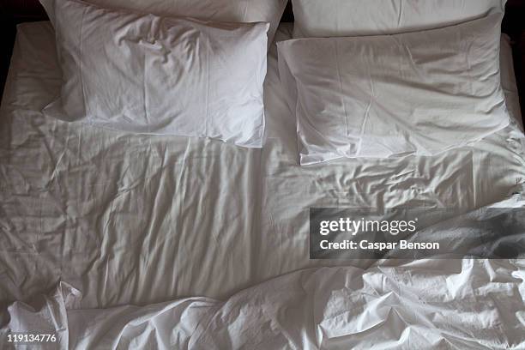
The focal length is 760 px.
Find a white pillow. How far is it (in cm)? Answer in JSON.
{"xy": [395, 91], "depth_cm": 236.4}
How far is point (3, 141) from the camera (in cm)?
244.2
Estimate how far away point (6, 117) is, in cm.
248.3
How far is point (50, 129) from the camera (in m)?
2.470
